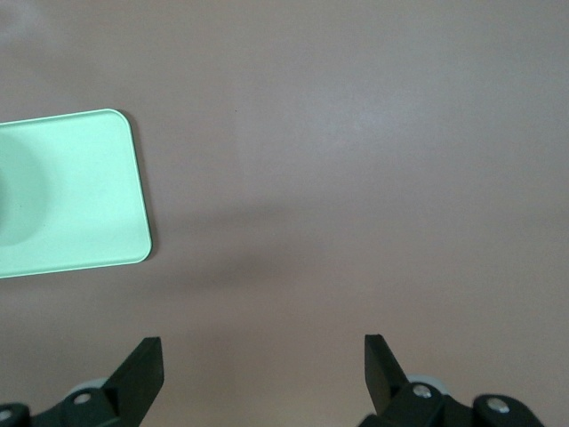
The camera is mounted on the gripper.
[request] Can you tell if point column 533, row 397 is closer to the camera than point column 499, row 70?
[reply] Nope.
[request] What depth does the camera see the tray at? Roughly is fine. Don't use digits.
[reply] Twenty-four inches.
